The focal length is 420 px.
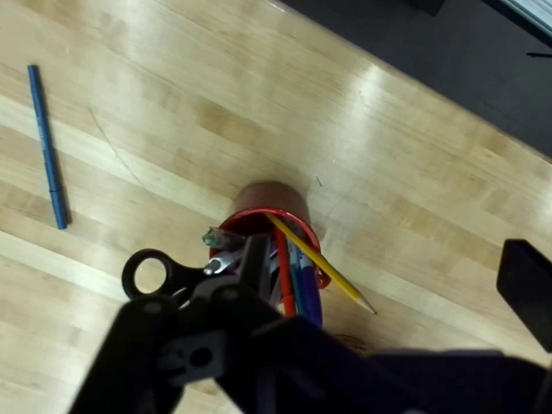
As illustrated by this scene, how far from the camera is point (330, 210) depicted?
1.356 ft

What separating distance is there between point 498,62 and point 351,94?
112.4 cm

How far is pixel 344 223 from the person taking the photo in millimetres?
418

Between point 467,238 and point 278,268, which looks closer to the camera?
point 278,268

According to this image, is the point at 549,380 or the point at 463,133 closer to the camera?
the point at 549,380

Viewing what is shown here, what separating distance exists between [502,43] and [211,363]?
1416mm

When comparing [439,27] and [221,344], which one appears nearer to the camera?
[221,344]

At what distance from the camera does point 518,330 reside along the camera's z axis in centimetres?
45.9

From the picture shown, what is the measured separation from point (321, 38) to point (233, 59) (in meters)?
0.077

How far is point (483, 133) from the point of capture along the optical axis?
0.381 metres

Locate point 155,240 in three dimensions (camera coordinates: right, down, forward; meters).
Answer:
(-0.119, 0.033, 0.431)

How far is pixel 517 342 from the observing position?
1.529 ft

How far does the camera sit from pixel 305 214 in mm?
370

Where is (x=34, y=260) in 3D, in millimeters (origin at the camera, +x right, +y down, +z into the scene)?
(-241, 54, 444)

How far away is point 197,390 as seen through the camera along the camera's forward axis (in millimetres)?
504

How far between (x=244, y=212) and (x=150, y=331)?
23.8 centimetres

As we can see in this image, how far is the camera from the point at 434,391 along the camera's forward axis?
81 millimetres
